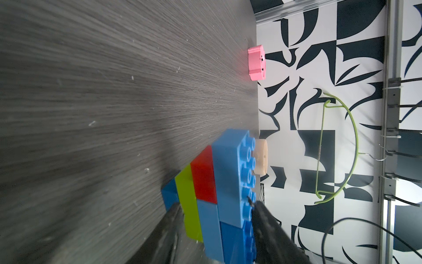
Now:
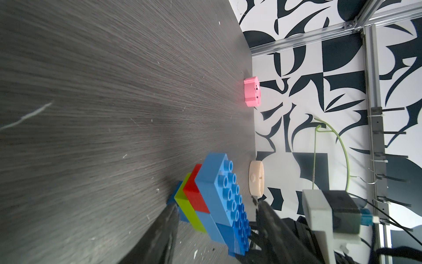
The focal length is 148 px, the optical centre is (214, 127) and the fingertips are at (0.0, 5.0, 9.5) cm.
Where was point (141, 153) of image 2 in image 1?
[119, 122]
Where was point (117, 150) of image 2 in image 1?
[78, 114]
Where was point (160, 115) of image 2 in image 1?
[145, 72]
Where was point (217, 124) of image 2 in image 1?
[219, 95]
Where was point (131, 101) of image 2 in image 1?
[96, 44]
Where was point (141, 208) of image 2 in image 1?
[125, 193]
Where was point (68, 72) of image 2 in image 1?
out of view
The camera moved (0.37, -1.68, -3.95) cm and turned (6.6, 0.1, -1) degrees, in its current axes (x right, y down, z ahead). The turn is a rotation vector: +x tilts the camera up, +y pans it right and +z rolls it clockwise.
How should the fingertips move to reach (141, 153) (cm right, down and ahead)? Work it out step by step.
Same point in image 1: (119, 122)
Lens distortion: small
Without the rotation = (119, 122) rotated by (-6.6, -0.1, 1) degrees = (118, 137)
Disparity in x = 118 - 141 = -23 px
Pixels from centre = 118 - 214 = -96 px
Depth = (focal length · move right - pixels from centre · move ahead) / disparity = (148 · 0.37 - (-96) · (-3.95)) / (-23) = (54.76 - 379.2) / (-23) = -324.44 / (-23) = 14.1 cm
Right of the camera = (x - centre x) · depth / focal length = (141 - 214) · 14.1 / 148 = -7.0 cm
Down from the camera = (y - centre y) · depth / focal length = (153 - 127) · 14.1 / 148 = 2.5 cm
From the fingertips = (right, down, depth) - fingertips = (-7.0, 2.5, 14.1) - (0.0, 5.0, 9.5) = (-7.0, -2.5, 4.6) cm
Between the fingers? no
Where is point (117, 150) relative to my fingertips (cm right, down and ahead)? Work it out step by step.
Same point in image 1: (78, 114)
Lens distortion: small
Without the rotation = (78, 114) rotated by (-6.6, -0.1, 1) degrees = (78, 129)
Disparity in x = 78 - 117 = -39 px
Pixels from centre = 78 - 214 = -136 px
Depth = (focal length · move right - pixels from centre · move ahead) / disparity = (148 · 0.37 - (-136) · (-3.95)) / (-39) = (54.76 - 537.2) / (-39) = -482.44 / (-39) = 12.4 cm
Right of the camera = (x - centre x) · depth / focal length = (117 - 214) · 12.4 / 148 = -8.1 cm
Down from the camera = (y - centre y) · depth / focal length = (150 - 127) · 12.4 / 148 = 1.9 cm
From the fingertips = (right, down, depth) - fingertips = (-8.1, 1.9, 12.4) - (0.0, 5.0, 9.5) = (-8.1, -3.1, 2.9) cm
Between the fingers? no
